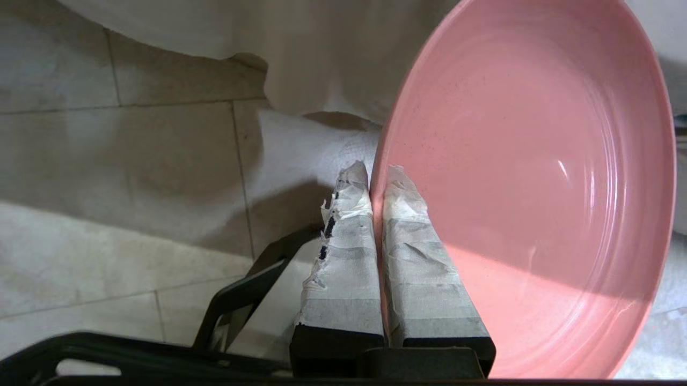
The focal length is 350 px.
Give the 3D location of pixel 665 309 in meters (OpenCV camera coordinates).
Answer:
(0.910, 0.322, 0.984)

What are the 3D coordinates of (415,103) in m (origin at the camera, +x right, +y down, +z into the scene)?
(0.029, -0.039, 0.146)

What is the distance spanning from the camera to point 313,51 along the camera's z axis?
31.2 centimetres

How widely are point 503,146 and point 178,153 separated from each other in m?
0.597

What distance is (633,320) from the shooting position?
17.6 centimetres

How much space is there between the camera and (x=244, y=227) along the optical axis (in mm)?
678

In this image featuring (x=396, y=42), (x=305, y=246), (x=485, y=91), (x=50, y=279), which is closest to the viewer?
(x=485, y=91)

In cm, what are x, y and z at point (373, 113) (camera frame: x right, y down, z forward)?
(3.5, -10.1, 42.9)

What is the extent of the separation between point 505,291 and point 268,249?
47.4 cm

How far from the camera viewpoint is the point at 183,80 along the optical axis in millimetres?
615

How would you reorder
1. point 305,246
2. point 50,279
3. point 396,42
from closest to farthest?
point 396,42, point 305,246, point 50,279

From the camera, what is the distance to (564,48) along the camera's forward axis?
16.5 centimetres

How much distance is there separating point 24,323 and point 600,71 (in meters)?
0.858

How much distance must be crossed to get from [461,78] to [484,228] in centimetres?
7.2

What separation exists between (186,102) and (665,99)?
2.103ft

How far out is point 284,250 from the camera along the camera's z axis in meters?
0.485

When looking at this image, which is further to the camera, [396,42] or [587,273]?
[396,42]

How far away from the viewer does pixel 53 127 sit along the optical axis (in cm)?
57.6

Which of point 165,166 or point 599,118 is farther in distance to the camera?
point 165,166

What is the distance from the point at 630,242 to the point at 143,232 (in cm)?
68.6

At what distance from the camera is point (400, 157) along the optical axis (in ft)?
0.489

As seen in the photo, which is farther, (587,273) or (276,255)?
(276,255)

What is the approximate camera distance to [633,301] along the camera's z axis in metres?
0.179
